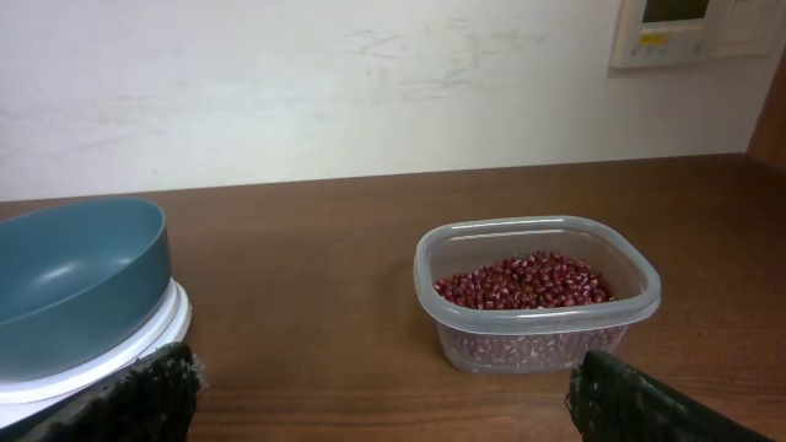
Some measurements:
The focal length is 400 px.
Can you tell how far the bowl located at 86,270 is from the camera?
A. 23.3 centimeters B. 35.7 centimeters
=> B
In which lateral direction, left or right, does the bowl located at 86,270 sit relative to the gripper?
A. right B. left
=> B
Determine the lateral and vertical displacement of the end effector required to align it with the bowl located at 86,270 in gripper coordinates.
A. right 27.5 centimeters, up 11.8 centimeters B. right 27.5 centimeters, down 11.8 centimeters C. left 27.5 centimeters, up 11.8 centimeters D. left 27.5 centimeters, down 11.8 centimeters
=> D
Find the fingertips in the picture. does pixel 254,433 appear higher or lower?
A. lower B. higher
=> A
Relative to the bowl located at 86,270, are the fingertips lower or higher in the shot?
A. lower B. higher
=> A
